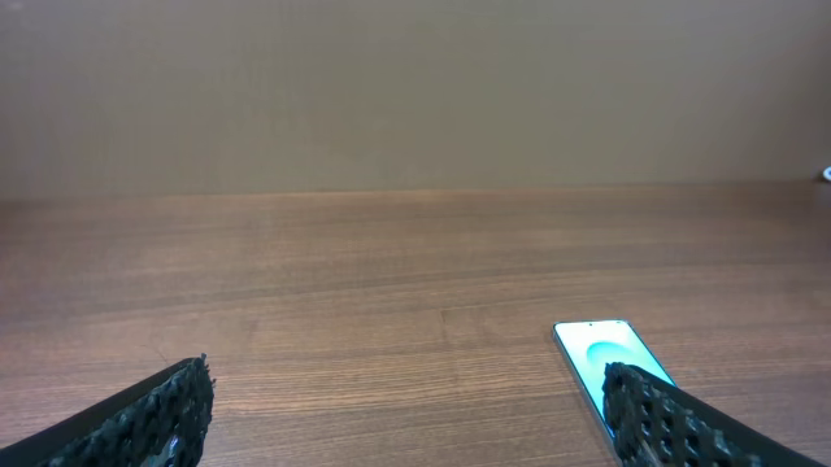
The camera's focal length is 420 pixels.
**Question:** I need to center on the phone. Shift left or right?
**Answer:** right

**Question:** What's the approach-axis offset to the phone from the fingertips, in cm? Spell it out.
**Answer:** twenty centimetres

